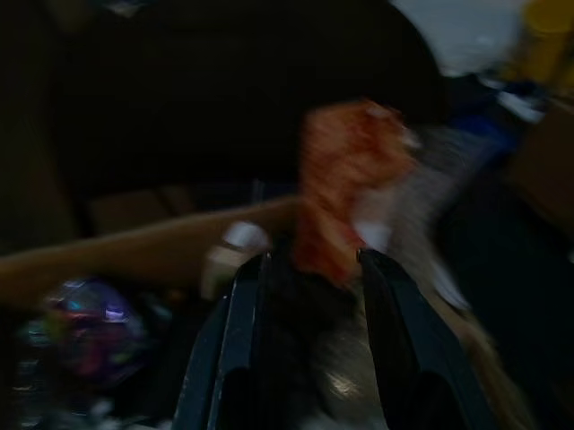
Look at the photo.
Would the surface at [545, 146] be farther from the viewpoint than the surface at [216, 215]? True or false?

true

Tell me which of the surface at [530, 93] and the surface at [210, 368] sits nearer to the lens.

the surface at [210, 368]

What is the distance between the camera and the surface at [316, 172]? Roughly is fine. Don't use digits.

twenty-four centimetres

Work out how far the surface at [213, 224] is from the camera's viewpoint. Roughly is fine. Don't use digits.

thirty-one centimetres

